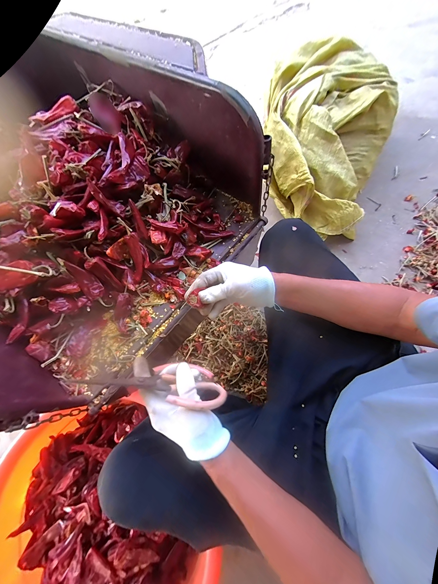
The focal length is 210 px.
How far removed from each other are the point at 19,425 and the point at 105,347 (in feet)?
0.527

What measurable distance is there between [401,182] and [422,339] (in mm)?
943

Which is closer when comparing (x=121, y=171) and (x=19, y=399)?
(x=19, y=399)

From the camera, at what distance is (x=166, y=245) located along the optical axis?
16.83 inches

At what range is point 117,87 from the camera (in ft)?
1.591

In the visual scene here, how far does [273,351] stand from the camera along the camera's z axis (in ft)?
1.288

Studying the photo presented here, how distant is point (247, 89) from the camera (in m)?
1.233

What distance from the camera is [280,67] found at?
73.4 cm

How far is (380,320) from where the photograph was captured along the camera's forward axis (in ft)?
1.086

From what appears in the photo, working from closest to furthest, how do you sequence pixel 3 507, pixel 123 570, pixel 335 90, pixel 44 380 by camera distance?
1. pixel 44 380
2. pixel 123 570
3. pixel 3 507
4. pixel 335 90

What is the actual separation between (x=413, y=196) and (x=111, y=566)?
4.960 ft

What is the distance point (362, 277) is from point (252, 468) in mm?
778

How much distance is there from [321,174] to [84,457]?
1.153 meters

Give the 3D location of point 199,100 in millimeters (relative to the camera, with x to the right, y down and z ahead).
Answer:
(-33, -332, 367)

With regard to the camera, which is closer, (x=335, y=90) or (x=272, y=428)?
(x=272, y=428)

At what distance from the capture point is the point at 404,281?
0.787 m

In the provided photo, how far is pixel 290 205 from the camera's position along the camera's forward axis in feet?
2.925

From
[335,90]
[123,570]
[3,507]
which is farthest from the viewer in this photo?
[335,90]

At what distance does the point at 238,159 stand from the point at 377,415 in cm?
47.3

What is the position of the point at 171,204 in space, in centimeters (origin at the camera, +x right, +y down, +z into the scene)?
(-10.3, -18.8, 45.4)

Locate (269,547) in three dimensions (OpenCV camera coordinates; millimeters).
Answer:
(60, 304, 252)

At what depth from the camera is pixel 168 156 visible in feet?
1.508

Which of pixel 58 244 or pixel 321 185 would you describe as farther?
pixel 321 185
